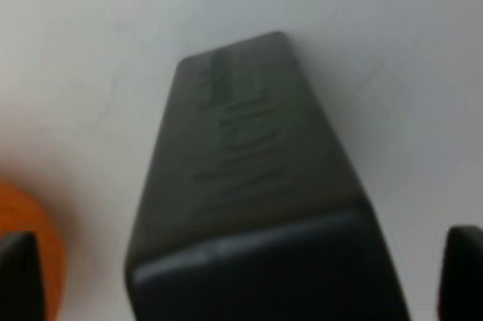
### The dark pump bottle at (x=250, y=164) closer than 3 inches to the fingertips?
yes

